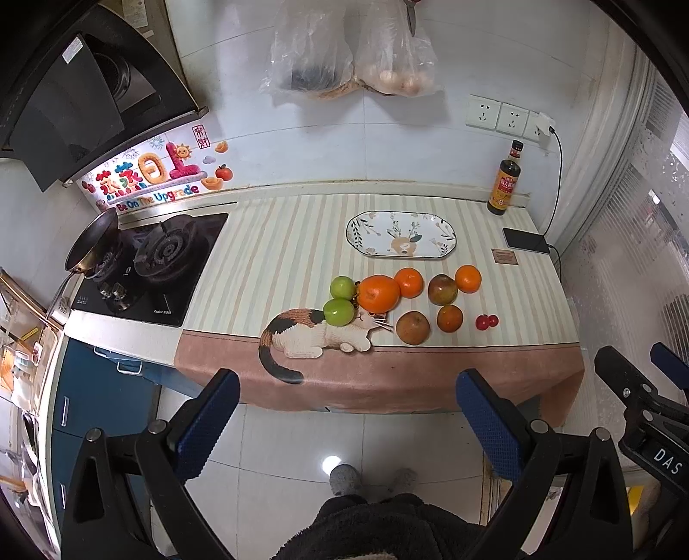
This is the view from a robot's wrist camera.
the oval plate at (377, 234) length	28 centimeters
